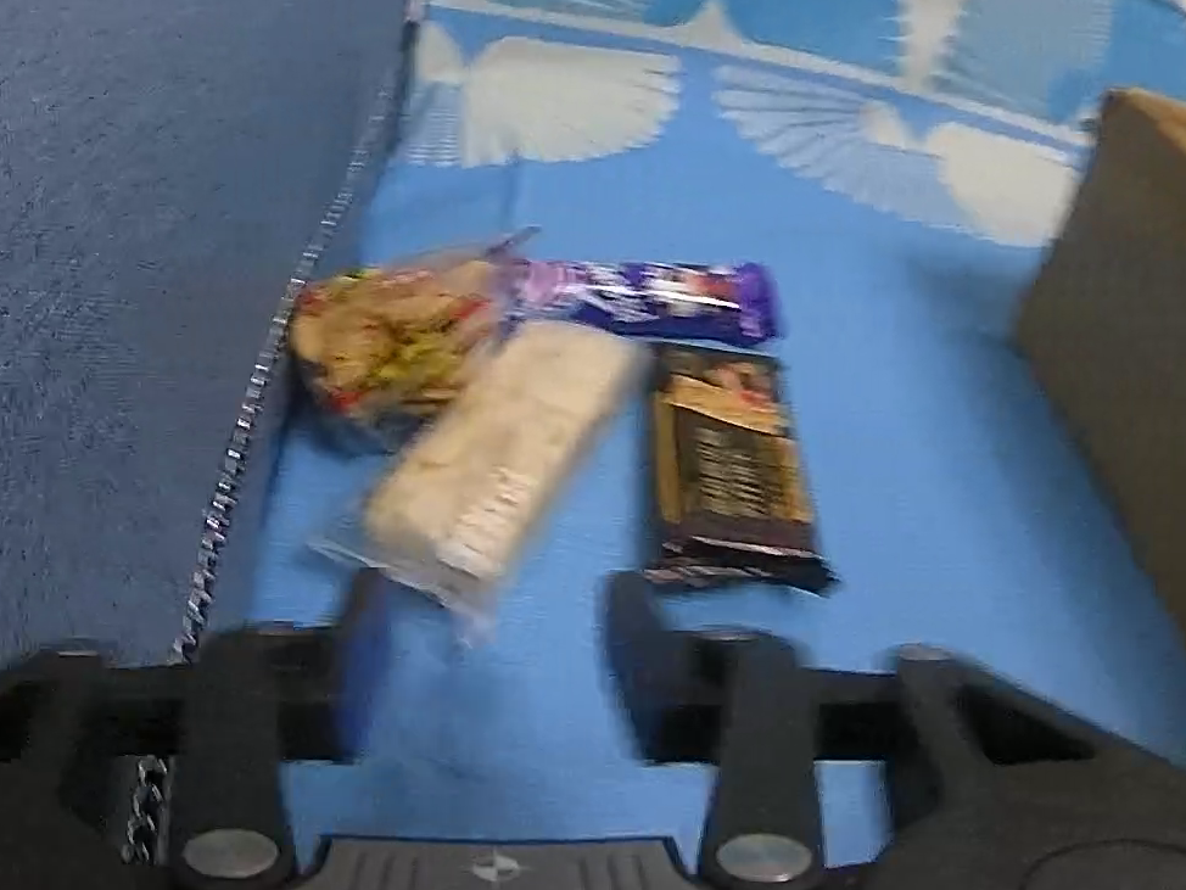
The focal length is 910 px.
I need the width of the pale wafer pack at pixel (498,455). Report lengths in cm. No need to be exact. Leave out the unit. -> 4
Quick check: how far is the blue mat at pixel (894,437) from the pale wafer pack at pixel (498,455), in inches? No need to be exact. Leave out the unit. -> 6
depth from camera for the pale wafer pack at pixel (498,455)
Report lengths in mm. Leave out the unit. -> 249
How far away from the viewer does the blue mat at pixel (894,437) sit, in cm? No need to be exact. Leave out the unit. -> 32
